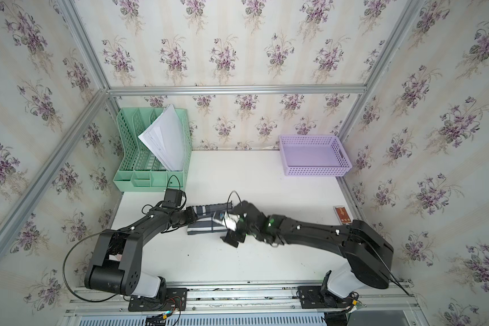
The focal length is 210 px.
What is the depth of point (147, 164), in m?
1.164
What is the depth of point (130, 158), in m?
1.149
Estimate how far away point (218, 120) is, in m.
1.134
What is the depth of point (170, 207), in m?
0.731
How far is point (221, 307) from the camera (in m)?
0.734
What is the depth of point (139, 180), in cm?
103.5
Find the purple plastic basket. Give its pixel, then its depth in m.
(302, 155), 1.235 m
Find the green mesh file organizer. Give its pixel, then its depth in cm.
(141, 169), 110.1 cm
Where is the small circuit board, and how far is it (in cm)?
(158, 320), 72.8 cm
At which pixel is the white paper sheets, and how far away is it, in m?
(163, 136), 0.970 m
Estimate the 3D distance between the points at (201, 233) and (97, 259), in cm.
48.3
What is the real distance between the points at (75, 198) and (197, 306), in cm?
60.5
